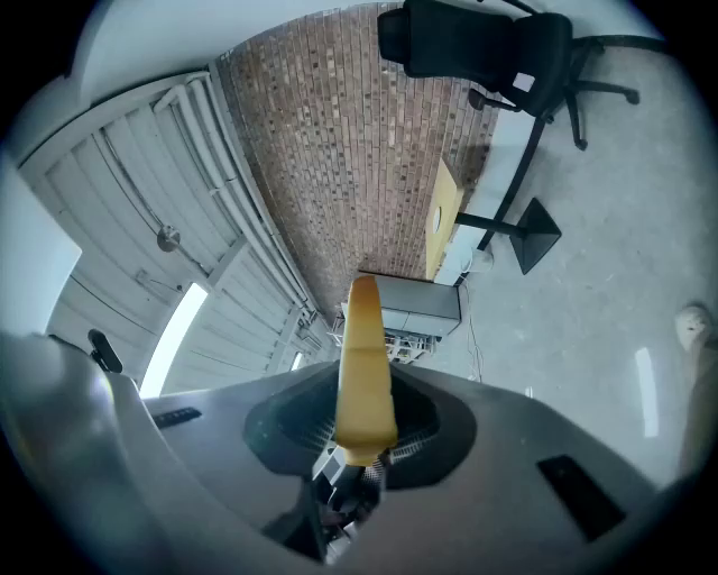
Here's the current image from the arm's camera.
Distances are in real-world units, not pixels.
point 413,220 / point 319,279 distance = 2.01 m
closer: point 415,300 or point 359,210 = point 359,210
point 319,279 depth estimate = 3.08 m
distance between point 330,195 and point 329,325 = 4.27 m
